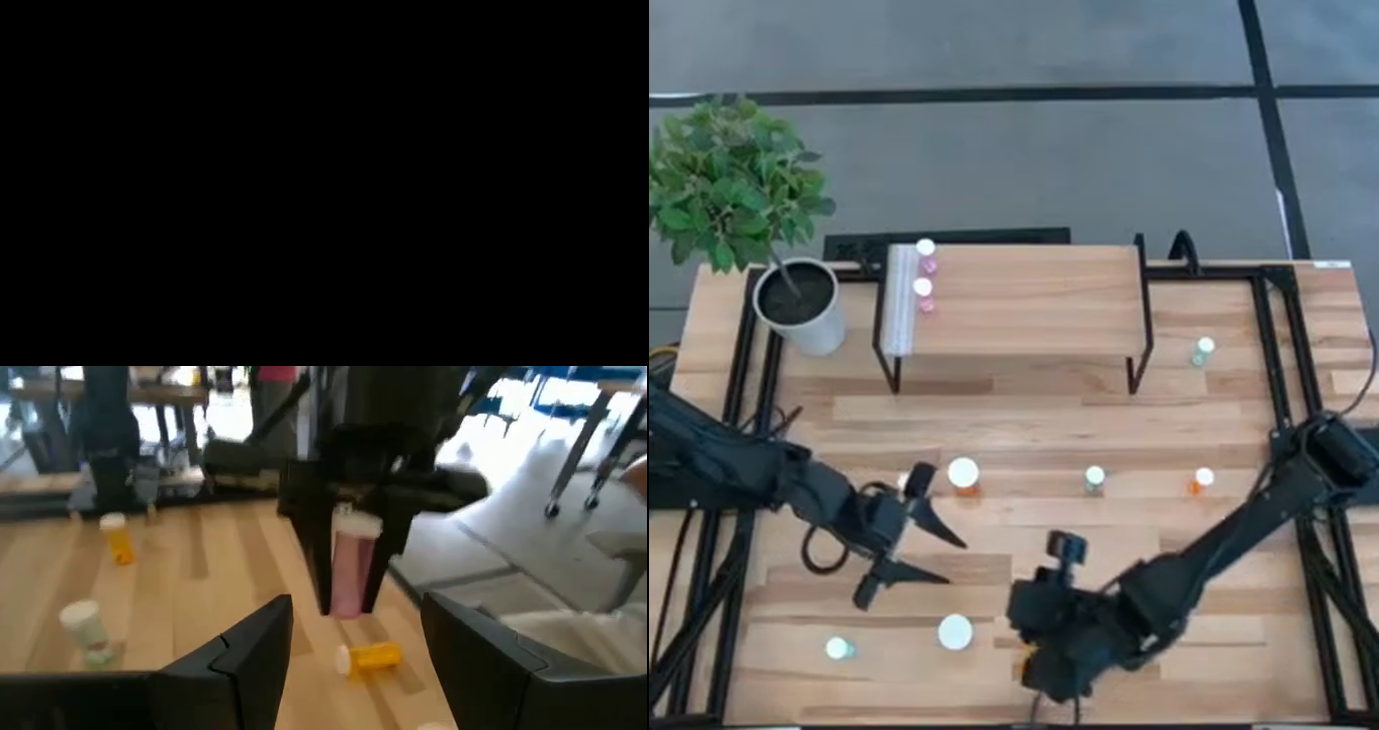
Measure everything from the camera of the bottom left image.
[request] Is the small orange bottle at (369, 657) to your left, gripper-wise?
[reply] no
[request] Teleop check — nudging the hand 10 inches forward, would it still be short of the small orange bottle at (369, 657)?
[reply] no
